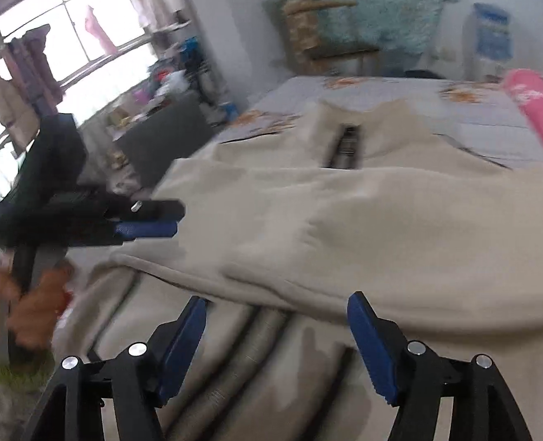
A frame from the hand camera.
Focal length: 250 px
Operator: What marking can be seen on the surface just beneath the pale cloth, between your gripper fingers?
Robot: Dark stripes
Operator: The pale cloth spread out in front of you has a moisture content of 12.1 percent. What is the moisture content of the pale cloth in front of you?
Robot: The pale cloth has a moisture content of 12.1 percent.
Operator: Estimate the camera's range to the spot at pixel (401, 87). Answer in metres.
Robot: 0.440 m.
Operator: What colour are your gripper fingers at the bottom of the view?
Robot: Black
Operator: i need the depth for the point at (420, 160)
Answer in metres.
Robot: 0.253 m.
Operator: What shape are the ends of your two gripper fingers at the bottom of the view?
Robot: Narrow, rounded tips
